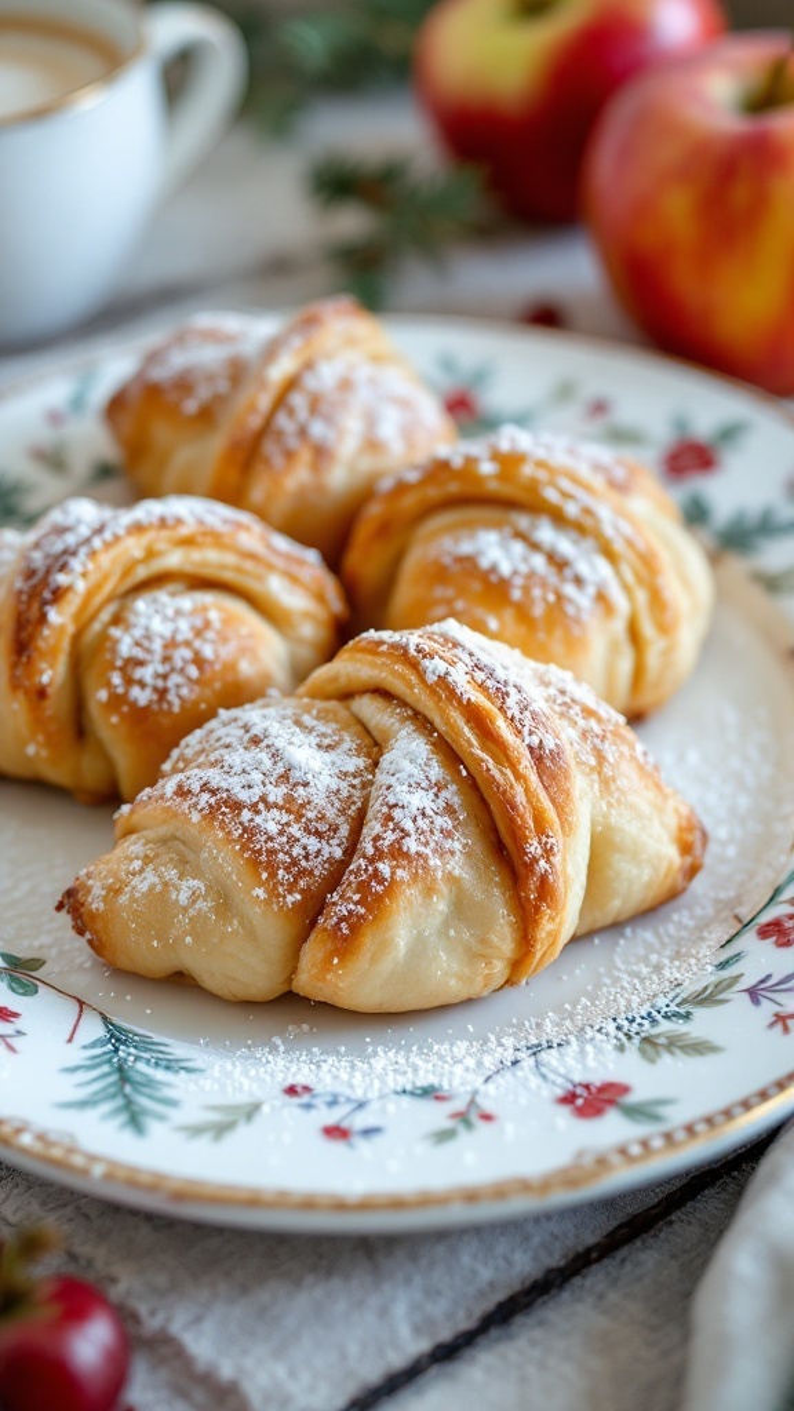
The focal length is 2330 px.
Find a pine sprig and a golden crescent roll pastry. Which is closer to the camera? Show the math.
Pine sprig: at (396, 215), depth: about 62.0 cm
Golden crescent roll pastry: at (388, 831), depth: about 38.4 cm
Compare the depths: 38.4 < 62.0
Answer: golden crescent roll pastry
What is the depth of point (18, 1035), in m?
0.383
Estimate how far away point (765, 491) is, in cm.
51.6
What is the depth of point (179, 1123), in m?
0.362
